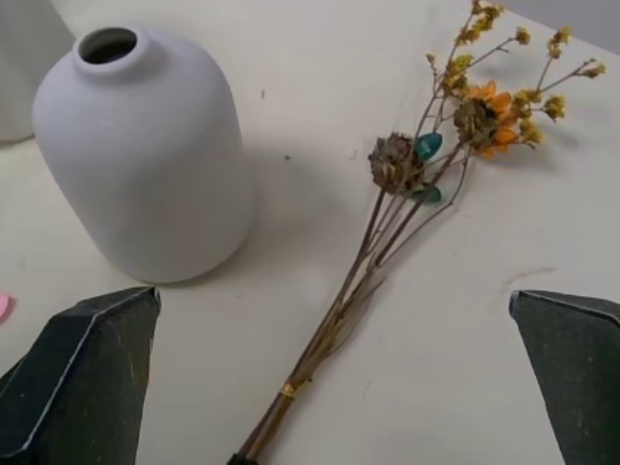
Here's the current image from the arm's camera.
Question: Which one is closer to the lens, the surface at (x=171, y=90) or the surface at (x=316, y=398), in this image?
Answer: the surface at (x=171, y=90)

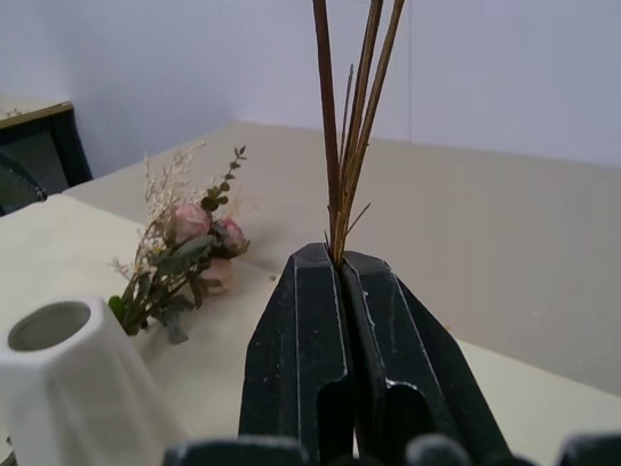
Question: Which one is closer to the lens, the surface at (x=401, y=308) or the surface at (x=236, y=460), in this image?
Answer: the surface at (x=236, y=460)

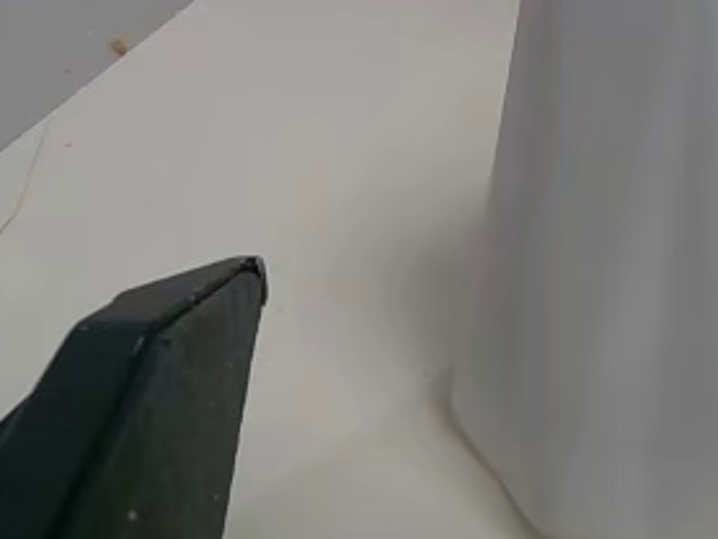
Question: Which one is closer to the lens, the surface at (x=675, y=119) or the surface at (x=179, y=529), in this image?
Answer: the surface at (x=179, y=529)

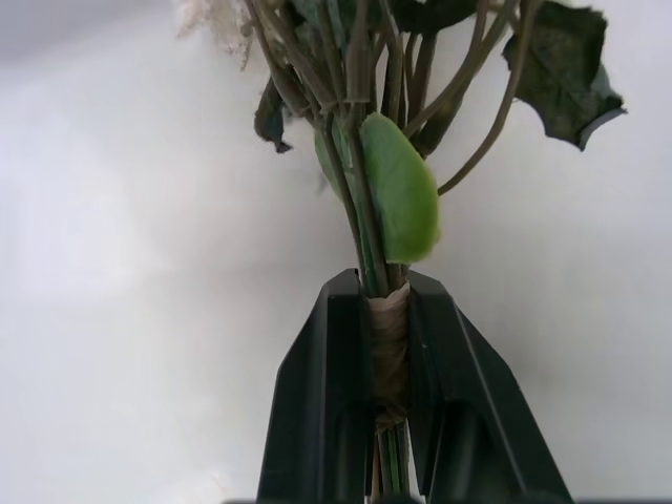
Question: Which one is closer to the lens, the surface at (x=538, y=436) or the surface at (x=343, y=168), in this image?
Answer: the surface at (x=538, y=436)

